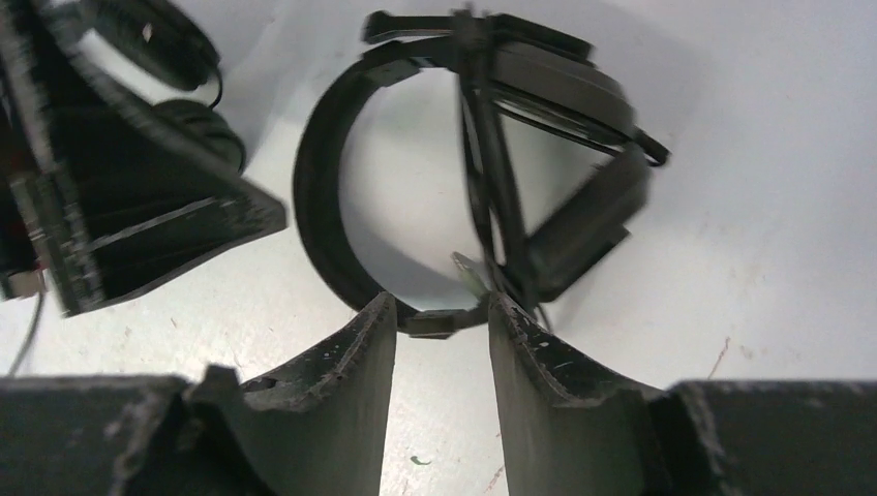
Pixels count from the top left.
The earcup at (150,31) lies to the gripper's left.
The gripper's remaining advance to be level with the earcup at (150,31) is 157 millimeters.
